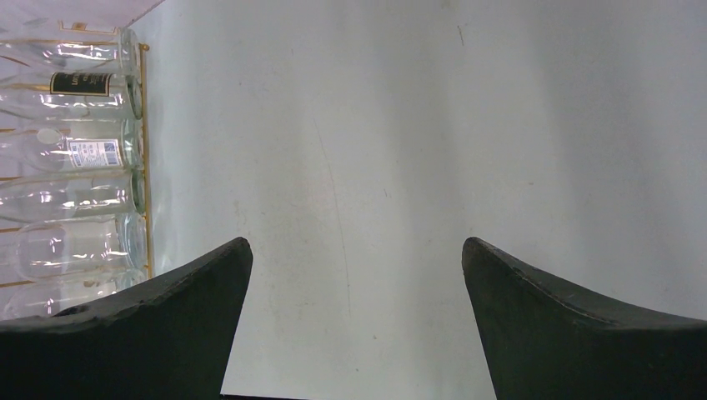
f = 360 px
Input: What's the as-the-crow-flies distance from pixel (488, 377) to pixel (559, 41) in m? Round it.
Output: 0.33 meters
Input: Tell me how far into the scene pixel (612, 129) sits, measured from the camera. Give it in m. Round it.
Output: 0.32 meters
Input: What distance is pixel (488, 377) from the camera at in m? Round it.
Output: 0.34 meters
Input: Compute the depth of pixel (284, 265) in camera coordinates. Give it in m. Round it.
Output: 0.48 meters
